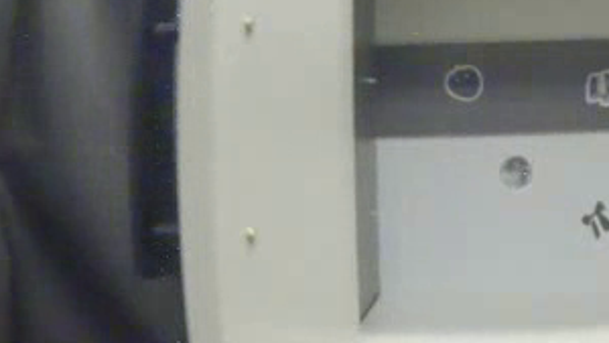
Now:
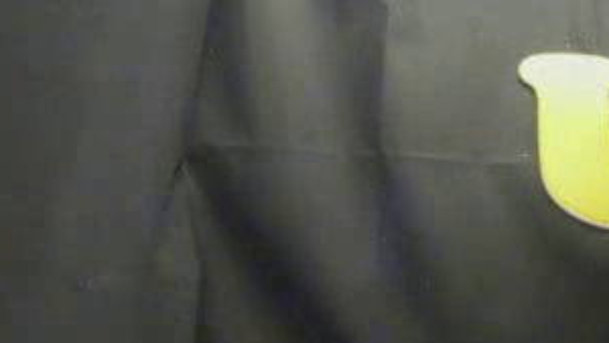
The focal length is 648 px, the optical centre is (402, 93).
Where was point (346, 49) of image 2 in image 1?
[128, 58]
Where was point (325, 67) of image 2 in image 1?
[110, 75]
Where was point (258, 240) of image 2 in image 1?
[57, 233]
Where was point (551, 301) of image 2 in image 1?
hidden
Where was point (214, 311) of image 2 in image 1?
[26, 298]
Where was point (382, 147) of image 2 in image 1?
[160, 145]
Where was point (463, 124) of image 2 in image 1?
hidden
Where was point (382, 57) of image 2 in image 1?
[161, 64]
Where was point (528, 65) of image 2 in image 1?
hidden
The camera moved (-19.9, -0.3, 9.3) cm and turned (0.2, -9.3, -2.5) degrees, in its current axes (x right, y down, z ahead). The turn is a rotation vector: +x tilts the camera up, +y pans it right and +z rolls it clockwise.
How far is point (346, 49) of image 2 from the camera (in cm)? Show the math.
Match in image 1: (128, 58)
Lens distortion: too large to triangulate
Depth by eye ≈ 98.9 cm
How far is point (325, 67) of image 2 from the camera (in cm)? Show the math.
Match in image 1: (110, 75)
Lens distortion: too large to triangulate
Depth by eye ≈ 97.4 cm
